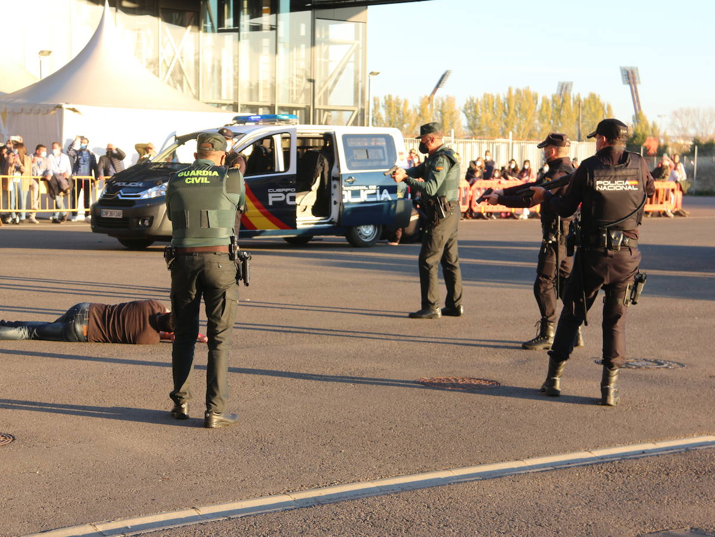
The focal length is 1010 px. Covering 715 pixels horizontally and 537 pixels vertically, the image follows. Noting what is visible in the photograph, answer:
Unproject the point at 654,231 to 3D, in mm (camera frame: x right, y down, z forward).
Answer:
(7431, -929, 25086)

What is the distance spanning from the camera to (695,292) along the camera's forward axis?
1306 cm

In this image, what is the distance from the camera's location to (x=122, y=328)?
8.80 m

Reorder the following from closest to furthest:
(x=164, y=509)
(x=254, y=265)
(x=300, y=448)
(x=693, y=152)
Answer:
(x=164, y=509), (x=300, y=448), (x=254, y=265), (x=693, y=152)

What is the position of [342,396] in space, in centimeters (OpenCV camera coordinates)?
(-10, 89, 702)

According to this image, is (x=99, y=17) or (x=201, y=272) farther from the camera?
(x=99, y=17)

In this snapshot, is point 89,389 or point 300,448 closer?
point 300,448

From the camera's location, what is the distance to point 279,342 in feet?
29.8

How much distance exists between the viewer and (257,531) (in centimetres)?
432

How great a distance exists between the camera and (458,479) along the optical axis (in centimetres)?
512

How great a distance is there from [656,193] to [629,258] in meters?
27.5

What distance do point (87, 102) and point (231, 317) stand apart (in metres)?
20.6

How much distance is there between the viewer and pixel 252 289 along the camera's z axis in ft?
40.9

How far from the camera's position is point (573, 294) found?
273 inches

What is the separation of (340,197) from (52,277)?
587cm

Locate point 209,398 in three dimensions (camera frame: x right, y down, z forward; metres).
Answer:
(-0.89, 0.78, 6.08)

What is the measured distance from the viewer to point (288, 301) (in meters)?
11.6

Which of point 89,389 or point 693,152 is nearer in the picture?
point 89,389

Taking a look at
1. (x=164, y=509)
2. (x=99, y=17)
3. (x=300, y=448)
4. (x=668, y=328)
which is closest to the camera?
(x=164, y=509)

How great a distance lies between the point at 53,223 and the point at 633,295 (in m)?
18.6

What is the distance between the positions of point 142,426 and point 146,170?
11142 mm

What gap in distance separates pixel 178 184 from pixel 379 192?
12.1 meters

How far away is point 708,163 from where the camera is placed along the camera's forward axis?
5965 cm
